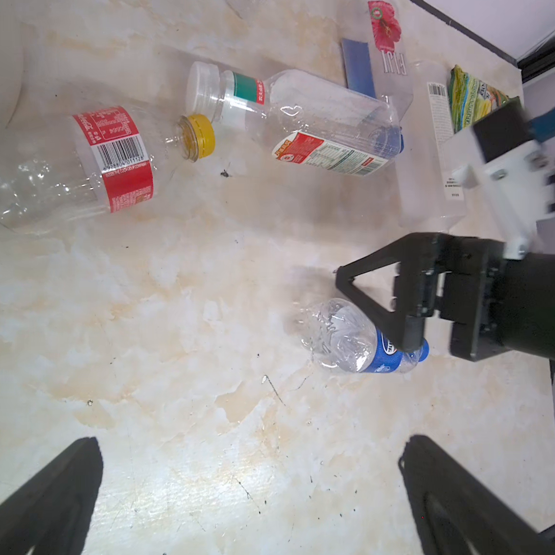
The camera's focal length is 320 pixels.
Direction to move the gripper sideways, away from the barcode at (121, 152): right.
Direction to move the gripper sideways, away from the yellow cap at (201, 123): right.
